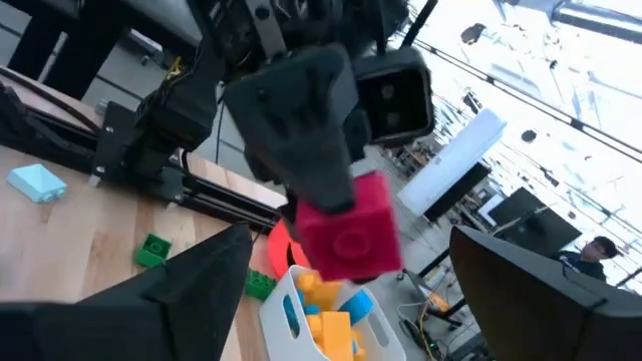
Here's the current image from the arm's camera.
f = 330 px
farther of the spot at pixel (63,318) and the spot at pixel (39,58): The spot at pixel (39,58)
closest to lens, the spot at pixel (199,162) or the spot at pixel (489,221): The spot at pixel (199,162)
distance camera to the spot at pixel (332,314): 41.3 cm
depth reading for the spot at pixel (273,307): 44.1 cm
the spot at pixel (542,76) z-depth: 434.1 cm
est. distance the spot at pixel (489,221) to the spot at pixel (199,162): 321.0 cm
